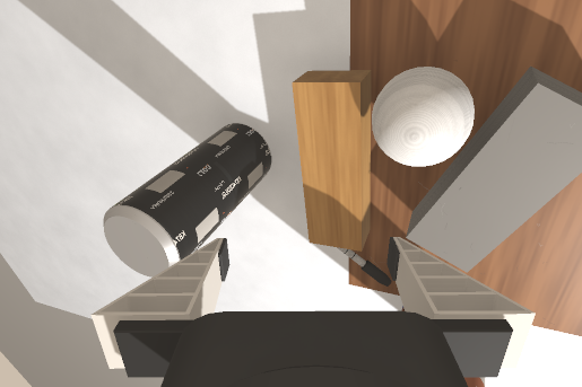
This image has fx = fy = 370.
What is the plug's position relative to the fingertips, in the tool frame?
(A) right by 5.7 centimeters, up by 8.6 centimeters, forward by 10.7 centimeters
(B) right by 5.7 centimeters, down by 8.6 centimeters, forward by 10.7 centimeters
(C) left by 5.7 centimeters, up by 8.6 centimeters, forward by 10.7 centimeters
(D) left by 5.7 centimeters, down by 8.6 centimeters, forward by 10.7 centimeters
B
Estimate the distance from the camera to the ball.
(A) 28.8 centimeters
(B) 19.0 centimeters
B
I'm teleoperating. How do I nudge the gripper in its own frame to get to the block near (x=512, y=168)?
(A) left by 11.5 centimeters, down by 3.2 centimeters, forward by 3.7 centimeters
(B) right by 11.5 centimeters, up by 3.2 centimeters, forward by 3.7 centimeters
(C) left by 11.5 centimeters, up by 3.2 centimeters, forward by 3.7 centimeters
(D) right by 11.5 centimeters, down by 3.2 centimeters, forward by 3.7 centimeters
B
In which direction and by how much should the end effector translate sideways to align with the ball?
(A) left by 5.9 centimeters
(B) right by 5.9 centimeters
B
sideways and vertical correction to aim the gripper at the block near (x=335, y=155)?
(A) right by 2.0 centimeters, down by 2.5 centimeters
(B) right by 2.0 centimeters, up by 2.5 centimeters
B
